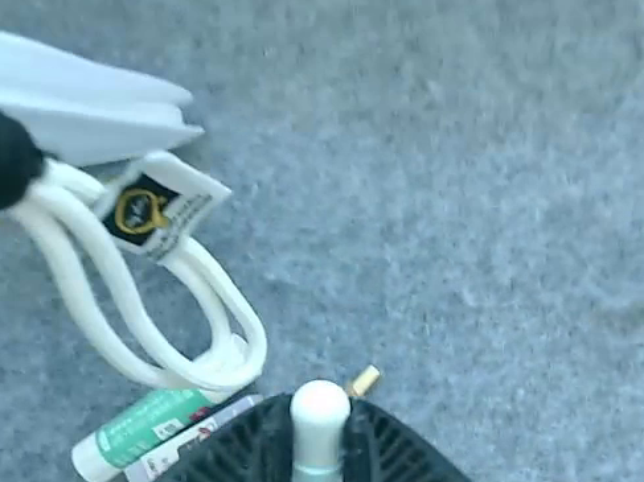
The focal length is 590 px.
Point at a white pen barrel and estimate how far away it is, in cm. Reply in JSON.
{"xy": [320, 403], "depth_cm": 12.1}
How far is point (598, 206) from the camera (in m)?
0.236
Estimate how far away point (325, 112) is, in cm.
25.5
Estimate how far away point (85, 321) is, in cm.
14.3
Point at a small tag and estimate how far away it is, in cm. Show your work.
Pixel: (154, 207)
Edges: (116, 242), (192, 167)
Size in pixels = √((192 - 116)² + (242 - 167)²) = 107 px
Actual size ≈ 2.6 cm
Depth = focal length · actual size / size in pixels = 590 · 2.6 / 107 = 14.3 cm
